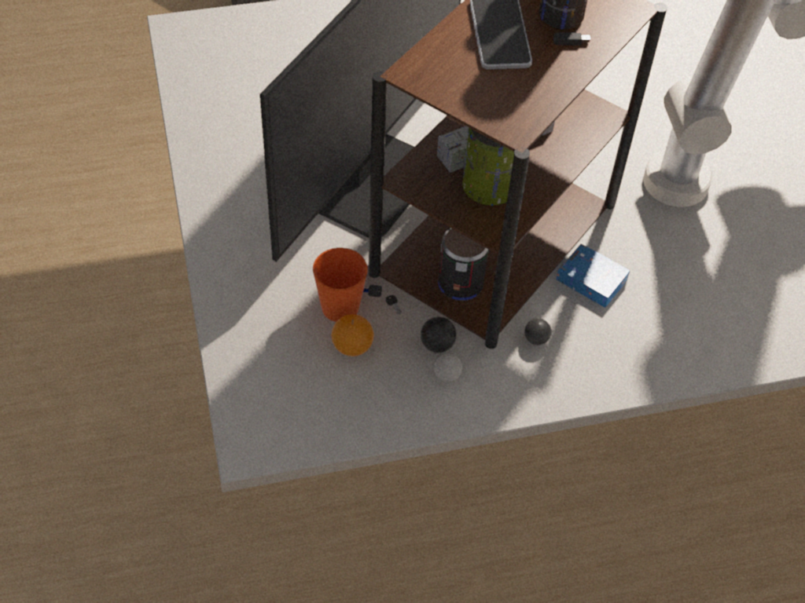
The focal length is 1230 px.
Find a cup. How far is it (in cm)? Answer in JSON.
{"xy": [340, 275], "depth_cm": 196.4}
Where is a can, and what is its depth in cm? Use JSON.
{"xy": [461, 266], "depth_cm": 191.2}
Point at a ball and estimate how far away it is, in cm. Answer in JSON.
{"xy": [448, 367], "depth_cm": 186.9}
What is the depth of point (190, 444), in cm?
277.9
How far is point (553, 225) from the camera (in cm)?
209.1
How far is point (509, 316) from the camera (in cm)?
197.2
